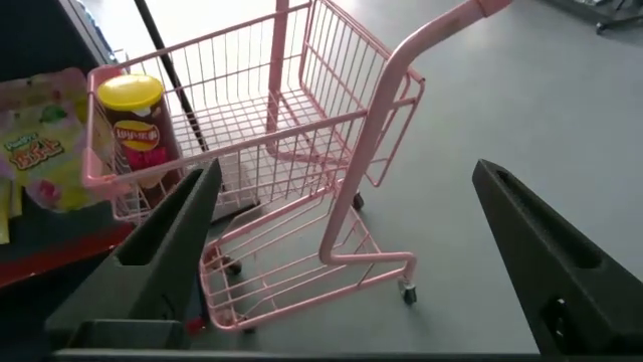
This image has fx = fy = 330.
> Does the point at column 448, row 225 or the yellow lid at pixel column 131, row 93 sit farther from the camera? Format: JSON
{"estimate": "point at column 448, row 225"}
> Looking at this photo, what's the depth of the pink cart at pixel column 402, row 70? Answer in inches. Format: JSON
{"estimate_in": 15.2}
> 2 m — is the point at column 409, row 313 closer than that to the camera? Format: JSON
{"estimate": true}
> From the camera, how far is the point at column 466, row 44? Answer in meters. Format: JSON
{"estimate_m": 2.177}
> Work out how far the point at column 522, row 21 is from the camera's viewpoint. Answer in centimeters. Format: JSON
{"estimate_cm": 235.9}
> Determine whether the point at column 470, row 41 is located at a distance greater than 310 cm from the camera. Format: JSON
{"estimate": false}
